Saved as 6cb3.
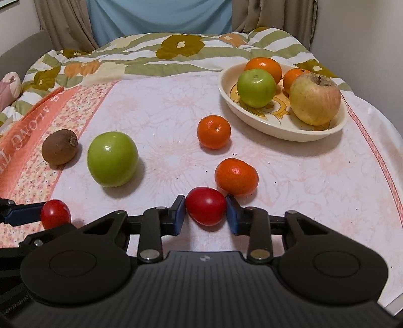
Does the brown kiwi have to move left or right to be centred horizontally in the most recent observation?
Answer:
right
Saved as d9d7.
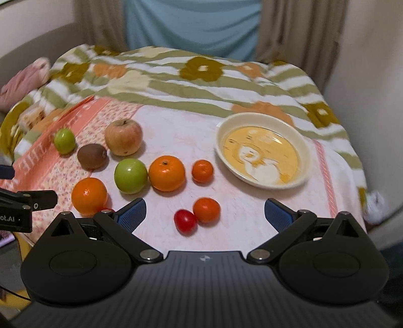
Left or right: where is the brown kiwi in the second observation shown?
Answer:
left
